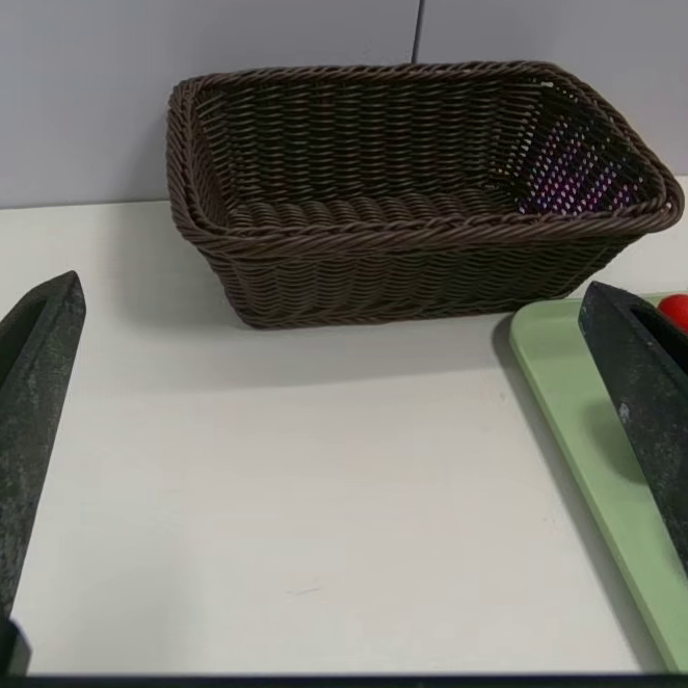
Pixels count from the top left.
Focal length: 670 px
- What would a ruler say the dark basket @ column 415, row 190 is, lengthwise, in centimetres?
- That's around 29.5 centimetres.
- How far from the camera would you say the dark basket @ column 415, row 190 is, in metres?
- Somewhere near 0.541 metres.
